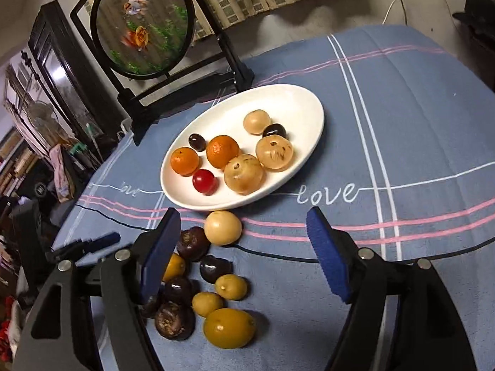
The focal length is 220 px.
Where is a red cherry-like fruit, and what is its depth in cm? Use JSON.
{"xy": [205, 183], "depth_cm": 26.7}
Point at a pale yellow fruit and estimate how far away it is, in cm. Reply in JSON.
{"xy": [223, 227], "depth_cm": 20.7}
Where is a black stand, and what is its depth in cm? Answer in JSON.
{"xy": [238, 77], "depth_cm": 44.6}
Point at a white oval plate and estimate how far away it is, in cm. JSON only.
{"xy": [292, 106], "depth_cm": 32.5}
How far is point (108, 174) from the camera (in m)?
0.50
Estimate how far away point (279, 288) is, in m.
0.16
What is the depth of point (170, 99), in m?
0.54
